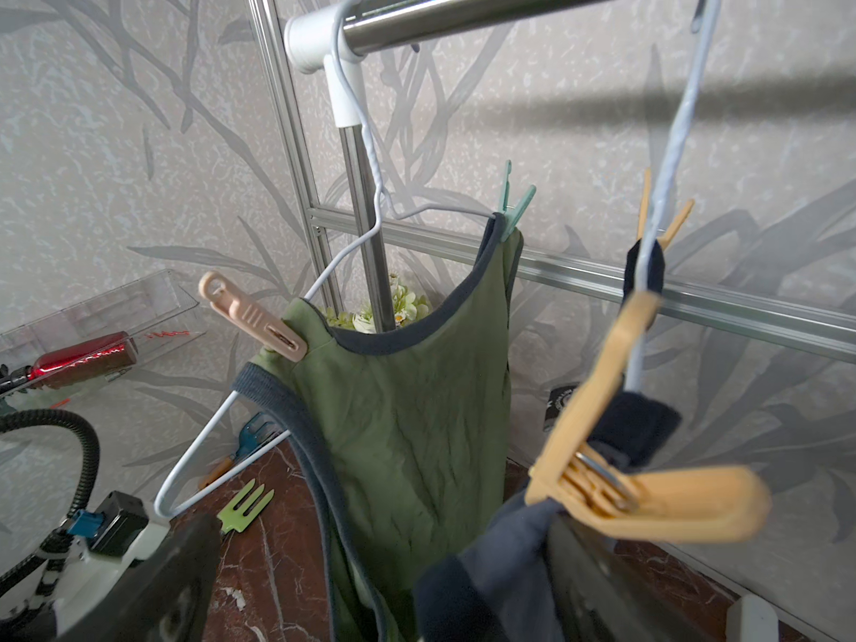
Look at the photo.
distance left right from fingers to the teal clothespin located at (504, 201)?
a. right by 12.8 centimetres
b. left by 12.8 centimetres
a. right by 12.8 centimetres
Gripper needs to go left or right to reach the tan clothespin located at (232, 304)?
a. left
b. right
a. left
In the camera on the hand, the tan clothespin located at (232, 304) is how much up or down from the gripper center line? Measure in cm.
up by 1.8 centimetres
